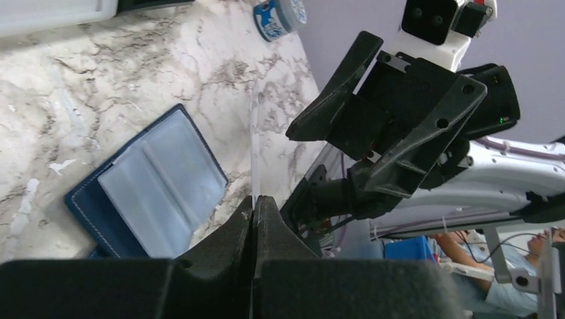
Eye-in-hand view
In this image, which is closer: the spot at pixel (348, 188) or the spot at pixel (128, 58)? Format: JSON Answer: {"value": "spot at pixel (128, 58)"}
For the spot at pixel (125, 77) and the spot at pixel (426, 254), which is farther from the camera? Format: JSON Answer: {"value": "spot at pixel (426, 254)"}
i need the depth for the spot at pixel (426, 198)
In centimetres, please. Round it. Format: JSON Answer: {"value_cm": 48}
